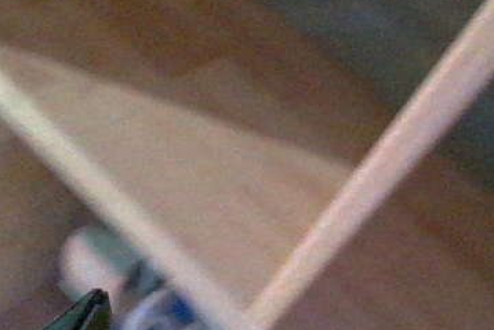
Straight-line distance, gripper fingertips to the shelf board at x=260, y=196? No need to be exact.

From the fingertips, the distance to the shelf board at x=260, y=196 comes to 33 cm.

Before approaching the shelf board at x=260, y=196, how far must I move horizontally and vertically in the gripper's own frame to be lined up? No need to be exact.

The alignment correction needed for the shelf board at x=260, y=196 in the end effector's frame is 3 cm left and 15 cm down.

